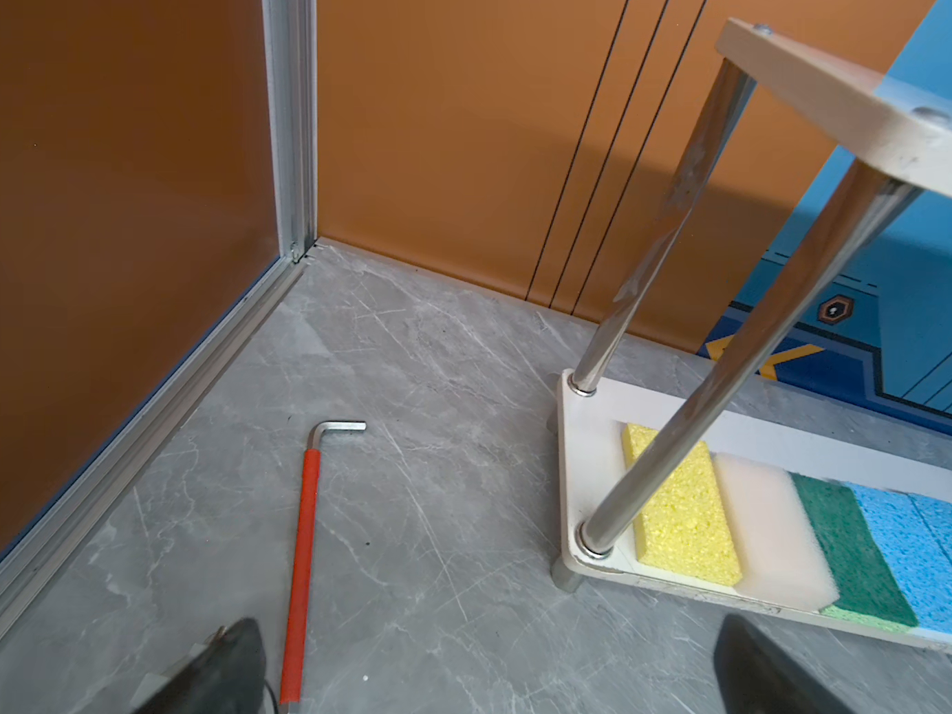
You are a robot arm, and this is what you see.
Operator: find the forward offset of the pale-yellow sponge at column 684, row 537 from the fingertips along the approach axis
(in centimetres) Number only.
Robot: 19.6
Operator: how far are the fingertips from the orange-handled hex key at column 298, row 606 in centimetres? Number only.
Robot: 27.2
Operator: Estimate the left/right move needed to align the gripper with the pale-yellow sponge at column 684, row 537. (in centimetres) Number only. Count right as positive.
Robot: +14.3
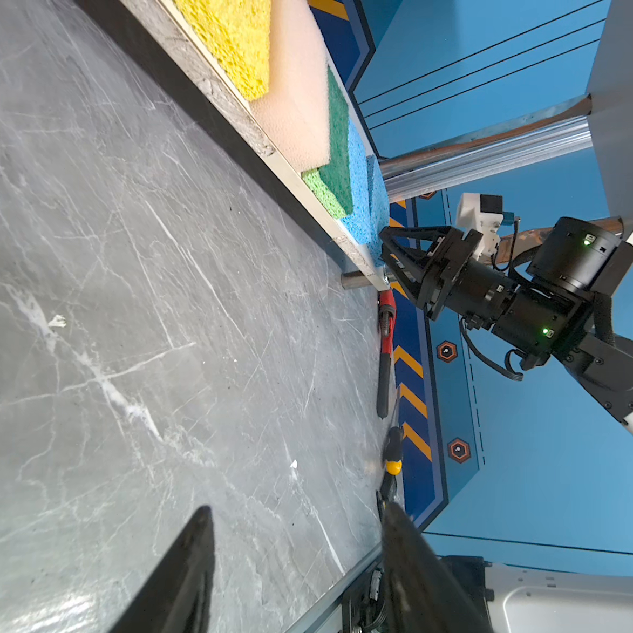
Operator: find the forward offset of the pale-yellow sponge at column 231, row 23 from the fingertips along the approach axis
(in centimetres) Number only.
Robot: 16.6
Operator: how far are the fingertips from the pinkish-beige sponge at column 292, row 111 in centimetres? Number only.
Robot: 21.5
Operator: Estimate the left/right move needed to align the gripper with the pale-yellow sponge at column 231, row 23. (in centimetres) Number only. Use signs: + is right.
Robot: -3.5
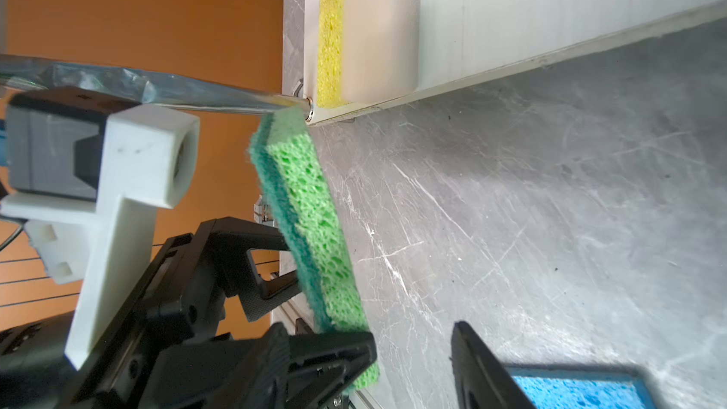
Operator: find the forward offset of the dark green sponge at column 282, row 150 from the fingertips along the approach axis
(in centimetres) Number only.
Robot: 2.5
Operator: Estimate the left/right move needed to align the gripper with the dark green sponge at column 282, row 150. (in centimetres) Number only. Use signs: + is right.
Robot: -2.9
